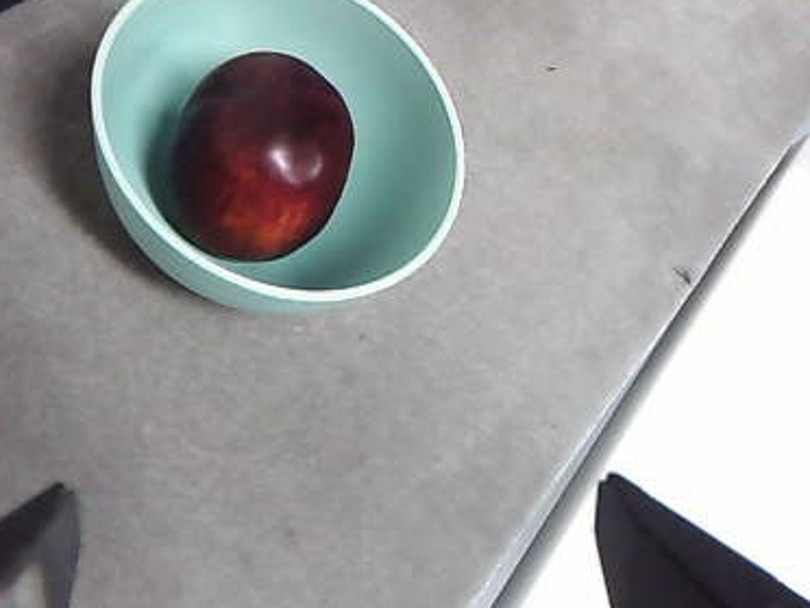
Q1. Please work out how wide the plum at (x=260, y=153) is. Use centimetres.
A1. Roughly 5.4 cm.

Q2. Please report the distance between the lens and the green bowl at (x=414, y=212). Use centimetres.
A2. Maybe 34.0 cm.

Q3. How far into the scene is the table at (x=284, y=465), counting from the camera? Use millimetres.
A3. 318 mm.

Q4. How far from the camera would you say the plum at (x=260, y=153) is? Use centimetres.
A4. About 29.7 cm.

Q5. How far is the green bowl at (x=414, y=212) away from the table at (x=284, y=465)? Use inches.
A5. ~3.8 in

